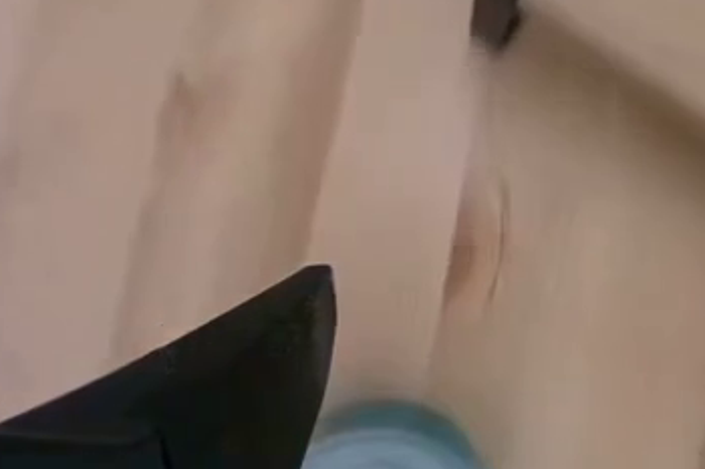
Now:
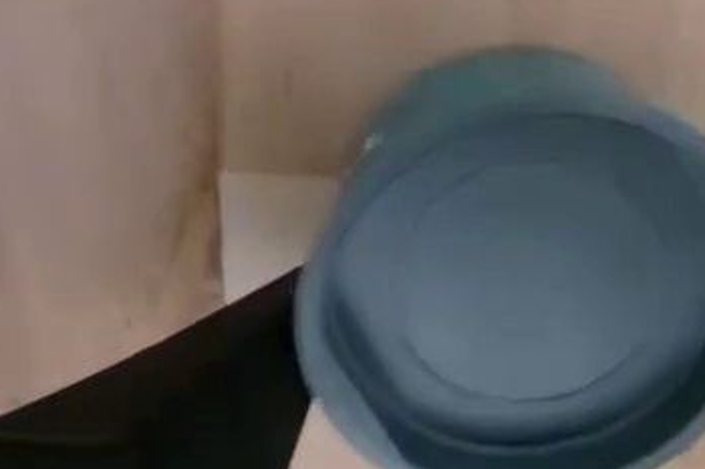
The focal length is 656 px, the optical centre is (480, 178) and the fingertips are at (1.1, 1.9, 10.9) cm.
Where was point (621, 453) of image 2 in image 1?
out of view
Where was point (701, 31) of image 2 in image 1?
[531, 418]
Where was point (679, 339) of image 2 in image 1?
out of view
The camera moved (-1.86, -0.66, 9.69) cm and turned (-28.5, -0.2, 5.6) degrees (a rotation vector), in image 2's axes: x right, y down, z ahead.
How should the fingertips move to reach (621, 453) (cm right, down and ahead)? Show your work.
In image 1: out of view, so can't triangulate
Depth by eye ≈ 9.6 cm
Right of the camera = (x − centre x) × depth ÷ focal length = (621 − 480) × 9.6 ÷ 656 = 2.1 cm
Down from the camera = (y − centre y) × depth ÷ focal length = (453 − 178) × 9.6 ÷ 656 = 4.0 cm
From the fingertips = (right, down, depth) − fingertips = (2.1, 4.0, 9.6) − (1.1, 1.9, 10.9) = (1.0, 2.1, -1.3) cm
Between the fingers? maybe
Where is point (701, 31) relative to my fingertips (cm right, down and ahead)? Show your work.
In image 1: (531, 418)
Lens distortion: small
With the camera's turn undone = (531, 418) rotated by (28.5, 0.2, -5.6) degrees = (537, 76)
Disparity in x = 537 − 701 = -164 px
Pixels from centre = 537 − 480 = 57 px
Depth = (focal length × move right − pixels from centre × move ahead) ÷ disparity = (656 × (-1.86) − 57 × 9.69) ÷ (-164) = (-1220.16 − 552.33) ÷ (-164) = -1772.49 ÷ (-164) = 10.8 cm
Right of the camera = (x − centre x) × depth ÷ focal length = (701 − 480) × 10.8 ÷ 656 = 3.6 cm
Down from the camera = (y − centre y) × depth ÷ focal length = (31 − 178) × 10.8 ÷ 656 = -2.4 cm
From the fingertips = (right, down, depth) − fingertips = (3.6, -2.4, 10.8) − (1.1, 1.9, 10.9) = (2.5, -4.3, -0.1) cm
Between the fingers? no
